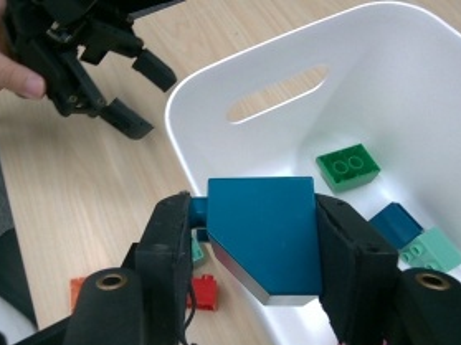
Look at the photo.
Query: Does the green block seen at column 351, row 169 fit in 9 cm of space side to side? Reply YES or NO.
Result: YES.
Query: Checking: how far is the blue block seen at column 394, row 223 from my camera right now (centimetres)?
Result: Approx. 28.5 cm.
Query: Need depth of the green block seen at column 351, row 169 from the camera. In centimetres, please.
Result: Approx. 31.2 cm.
